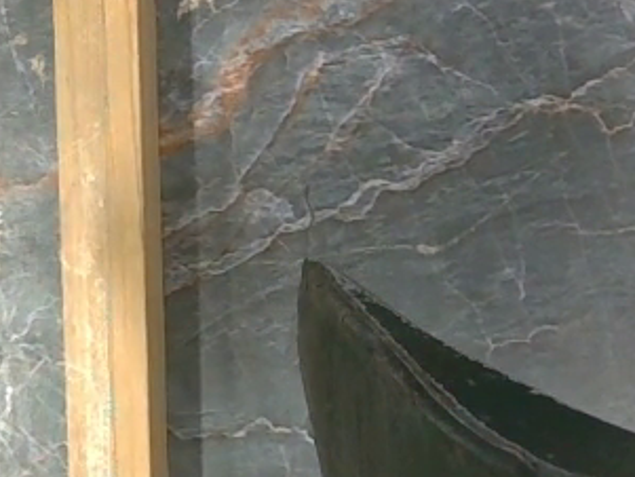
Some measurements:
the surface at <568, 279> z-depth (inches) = 7
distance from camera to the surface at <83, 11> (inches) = 7
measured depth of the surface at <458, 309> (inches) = 7
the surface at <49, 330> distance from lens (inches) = 8
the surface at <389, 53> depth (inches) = 7
